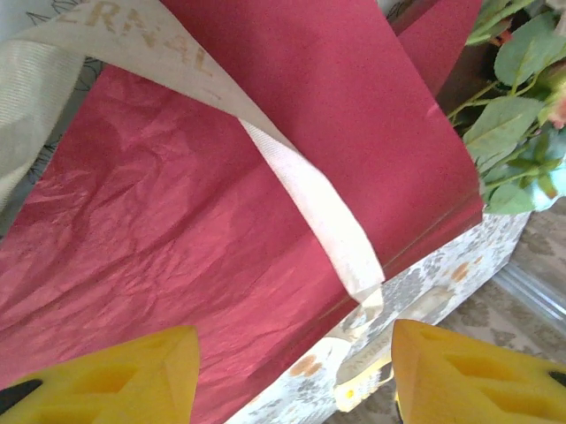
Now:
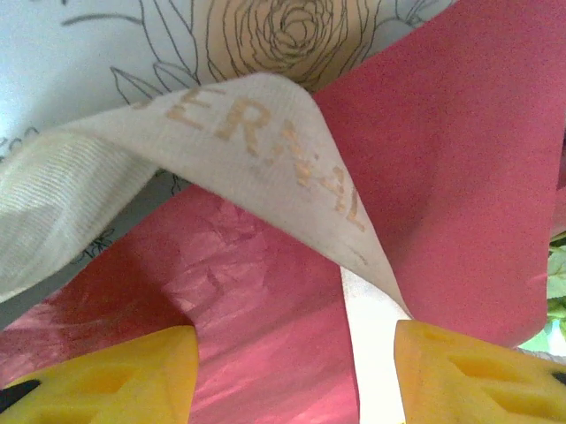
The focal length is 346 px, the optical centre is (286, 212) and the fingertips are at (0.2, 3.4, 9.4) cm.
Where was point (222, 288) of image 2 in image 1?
[160, 158]
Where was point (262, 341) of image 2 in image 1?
[218, 203]
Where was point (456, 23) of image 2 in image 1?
out of view
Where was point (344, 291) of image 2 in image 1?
[259, 149]
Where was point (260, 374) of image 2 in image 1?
[230, 237]
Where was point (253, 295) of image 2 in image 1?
[186, 160]
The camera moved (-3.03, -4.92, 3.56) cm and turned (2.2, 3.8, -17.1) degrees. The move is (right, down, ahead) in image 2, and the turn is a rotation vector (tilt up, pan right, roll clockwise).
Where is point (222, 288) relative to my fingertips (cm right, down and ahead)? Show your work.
In image 1: (160, 158)
Lens distortion: small
With the camera's turn undone = (160, 158) rotated by (-2.2, -3.8, 17.1) degrees = (155, 132)
Shift in y = 132 − 288 = -156 px
Pixels from centre = 132 − 212 = -80 px
Depth = (focal length × move down − pixels from centre × move ahead) ÷ shift = (346 × (-4.92) − (-80) × 3.56) ÷ (-156) = (-1702.32 − (-284.8)) ÷ (-156) = -1417.52 ÷ (-156) = 9.1 cm
Right of the camera = (x − centre x) × depth ÷ focal length = (222 − 286) × 9.1 ÷ 346 = -1.7 cm
Down from the camera = (y − centre y) × depth ÷ focal length = (288 − 212) × 9.1 ÷ 346 = 2.0 cm
Offset = (right, down, depth) − fingertips = (-1.7, 2.0, 9.1) − (0.2, 3.4, 9.4) = (-1.9, -1.4, -0.3) cm
Between the fingers? maybe
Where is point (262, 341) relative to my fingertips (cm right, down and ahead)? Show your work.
In image 1: (218, 203)
Lens distortion: small
With the camera's turn undone = (218, 203) rotated by (-2.2, -3.8, 17.1) degrees = (198, 193)
Shift in y = 193 − 341 = -148 px
Pixels from centre = 193 − 212 = -19 px
Depth = (focal length × move down − pixels from centre × move ahead) ÷ shift = (346 × (-4.92) − (-19) × 3.56) ÷ (-148) = (-1702.32 − (-67.64)) ÷ (-148) = -1634.68 ÷ (-148) = 11.0 cm
Right of the camera = (x − centre x) × depth ÷ focal length = (262 − 286) × 11.0 ÷ 346 = -0.8 cm
Down from the camera = (y − centre y) × depth ÷ focal length = (341 − 212) × 11.0 ÷ 346 = 4.1 cm
Offset = (right, down, depth) − fingertips = (-0.8, 4.1, 11.0) − (0.2, 3.4, 9.4) = (-1.0, 0.7, 1.6) cm
Between the fingers? maybe
